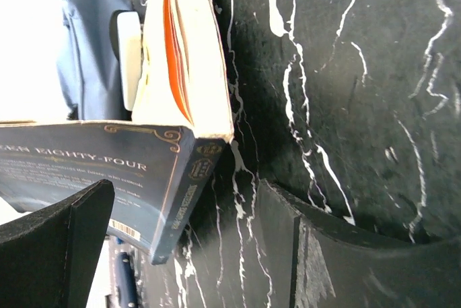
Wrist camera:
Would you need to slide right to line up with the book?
No
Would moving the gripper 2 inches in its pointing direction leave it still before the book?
No
